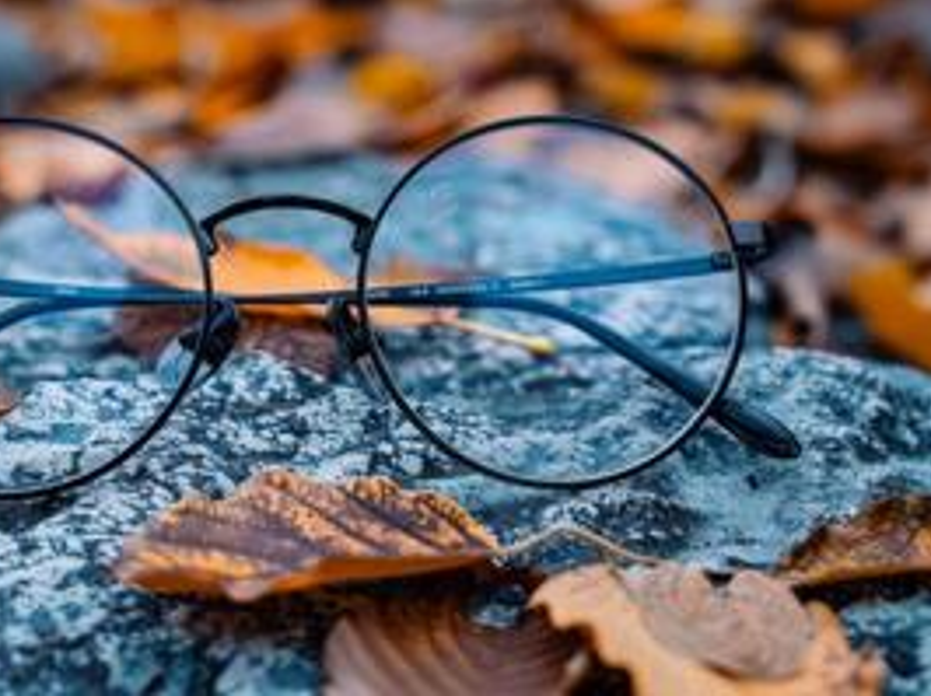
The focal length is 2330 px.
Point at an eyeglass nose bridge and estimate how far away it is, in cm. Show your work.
Pixel: (288, 204)
Endpoints: (204, 218), (369, 218)
Size in pixels = 369 - 204 = 165 px
Actual size ~ 2.3 cm
Depth = focal length * actual size / size in pixels = 2330 * 2.3 / 165 = 32.5 cm
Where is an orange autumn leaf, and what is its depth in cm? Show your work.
Pixel: (302, 540)
Endpoints: (117, 561), (491, 533)
Size in pixels = sqrt((491 - 117)**2 + (561 - 533)**2) = 375 px
Actual size ~ 4.3 cm
Depth = focal length * actual size / size in pixels = 2330 * 4.3 / 375 = 26.7 cm
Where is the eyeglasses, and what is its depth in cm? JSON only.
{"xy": [155, 299], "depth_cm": 32.2}
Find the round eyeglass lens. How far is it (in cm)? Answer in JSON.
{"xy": [12, 306], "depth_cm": 33.1}
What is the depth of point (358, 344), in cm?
31.5
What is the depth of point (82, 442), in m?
0.304
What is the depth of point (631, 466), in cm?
29.8
